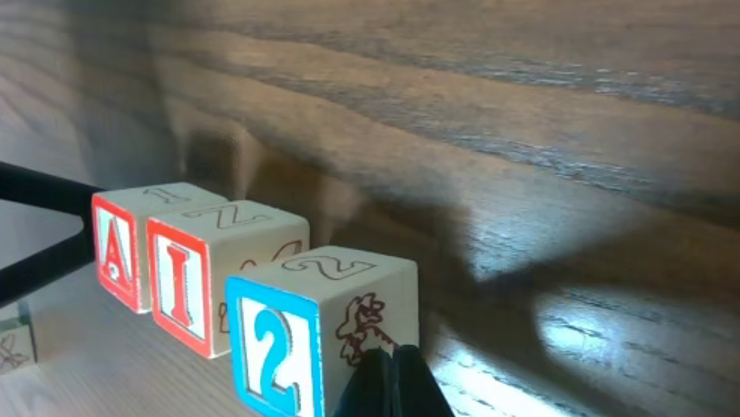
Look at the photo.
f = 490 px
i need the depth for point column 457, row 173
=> 9.7 cm.
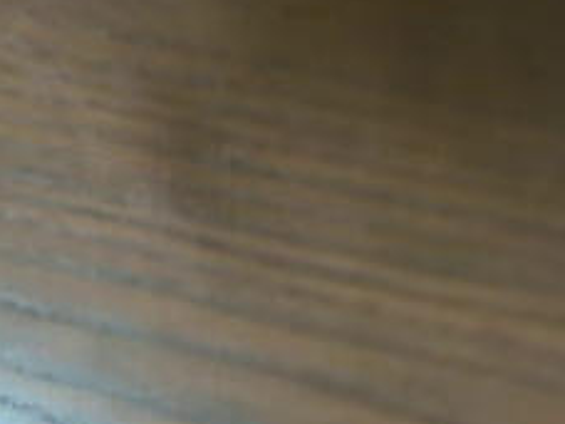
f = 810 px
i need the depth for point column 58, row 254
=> 19.0 cm.
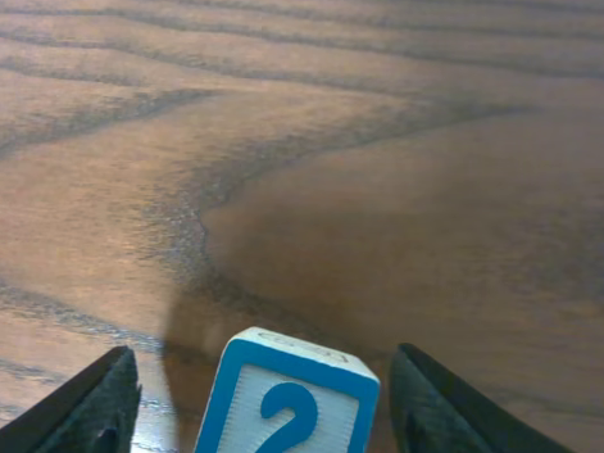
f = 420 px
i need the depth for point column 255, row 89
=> 12.0 cm.
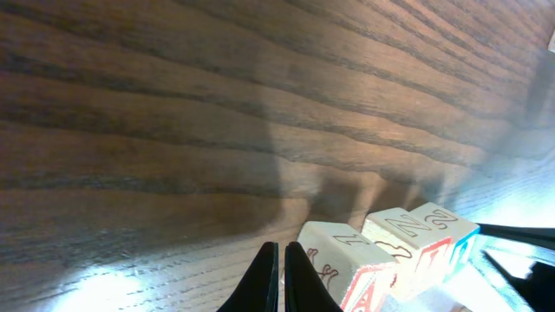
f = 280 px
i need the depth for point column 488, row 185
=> 23.4 cm.
